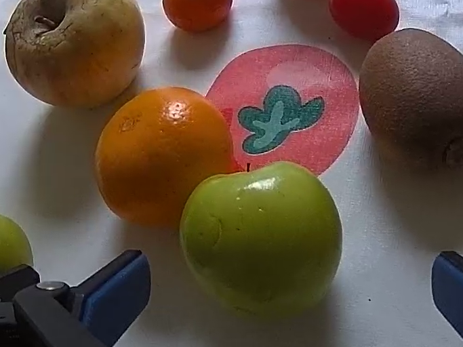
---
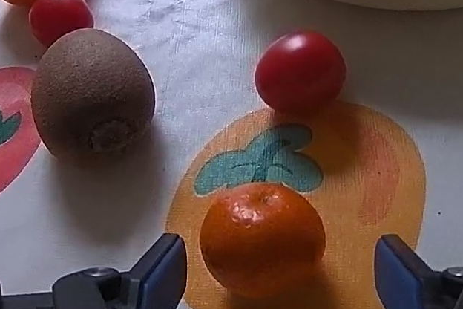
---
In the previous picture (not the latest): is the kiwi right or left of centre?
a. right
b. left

a.

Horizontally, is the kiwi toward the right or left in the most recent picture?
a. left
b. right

a.

